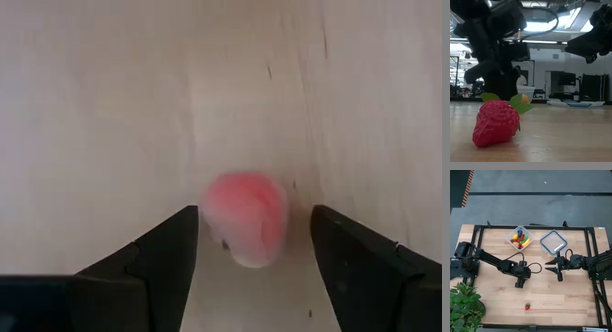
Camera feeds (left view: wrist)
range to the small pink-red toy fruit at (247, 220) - 0.096 meters
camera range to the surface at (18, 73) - 0.142 meters
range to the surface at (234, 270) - 0.112 meters
